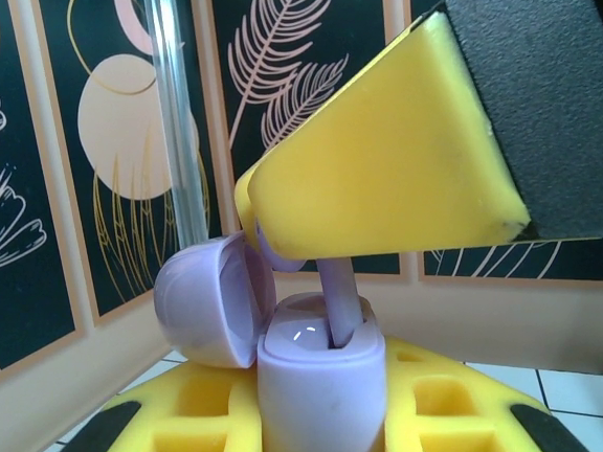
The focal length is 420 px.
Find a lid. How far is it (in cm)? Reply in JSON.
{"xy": [215, 300], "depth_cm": 6.5}
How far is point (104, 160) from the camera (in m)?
0.66
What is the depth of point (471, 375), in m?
0.07
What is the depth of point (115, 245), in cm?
67.6
